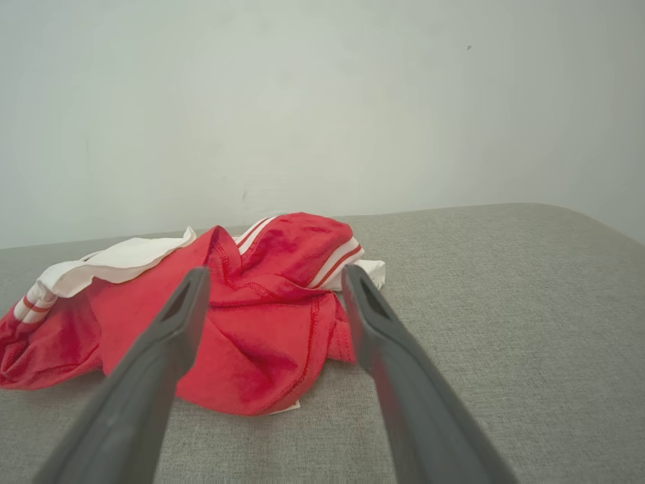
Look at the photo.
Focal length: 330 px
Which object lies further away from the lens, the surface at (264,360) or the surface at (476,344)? the surface at (476,344)
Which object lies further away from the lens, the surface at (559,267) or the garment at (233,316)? the surface at (559,267)
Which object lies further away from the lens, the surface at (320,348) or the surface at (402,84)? the surface at (402,84)
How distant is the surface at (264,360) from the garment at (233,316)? 3.8 centimetres
